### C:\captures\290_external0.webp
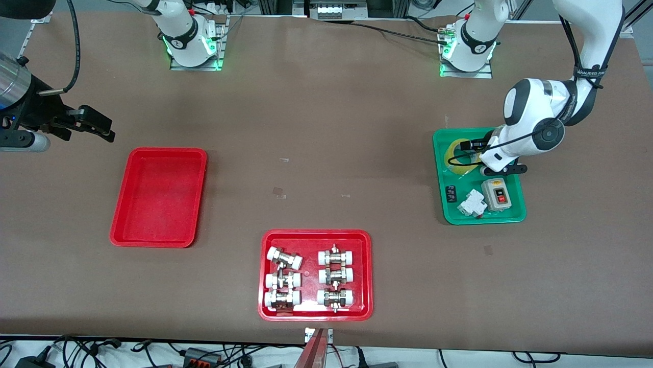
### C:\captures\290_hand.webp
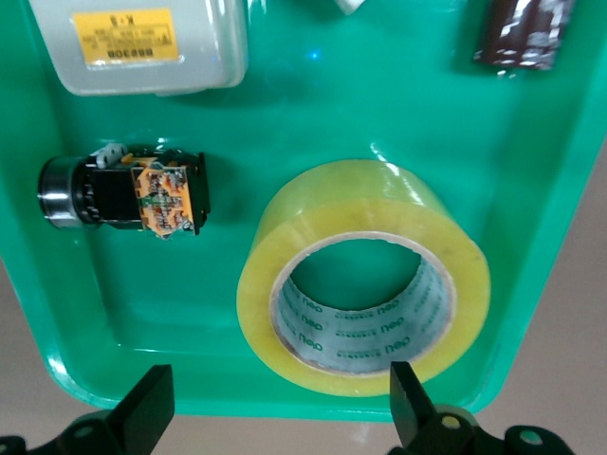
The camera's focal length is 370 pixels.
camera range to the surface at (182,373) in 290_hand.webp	23 centimeters
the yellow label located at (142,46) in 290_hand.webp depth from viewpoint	11 centimeters
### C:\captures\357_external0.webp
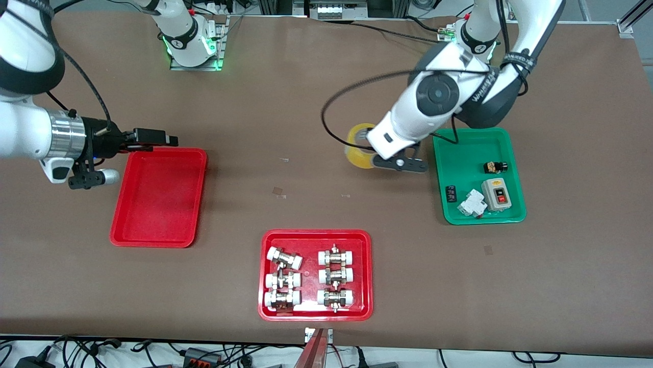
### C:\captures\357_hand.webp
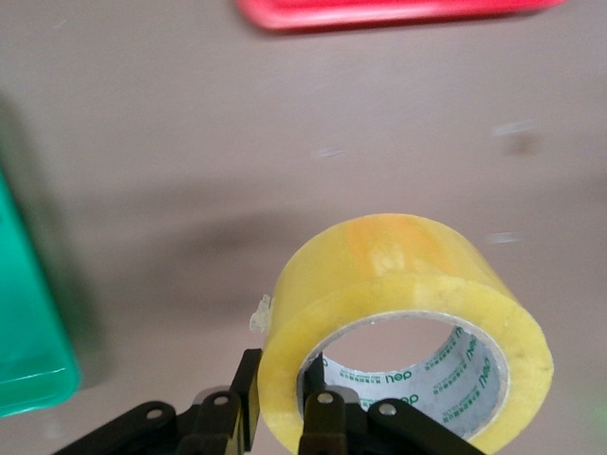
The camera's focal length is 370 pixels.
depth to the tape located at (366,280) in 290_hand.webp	21 centimeters
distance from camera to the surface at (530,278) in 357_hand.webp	46 centimeters
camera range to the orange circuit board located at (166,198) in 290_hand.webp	16 centimeters
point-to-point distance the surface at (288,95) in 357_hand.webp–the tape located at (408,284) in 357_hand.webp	30 centimeters
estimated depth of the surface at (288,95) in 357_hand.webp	36 centimeters
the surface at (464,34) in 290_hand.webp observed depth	15 centimeters
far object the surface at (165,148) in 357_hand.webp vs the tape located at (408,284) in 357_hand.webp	the surface at (165,148) in 357_hand.webp
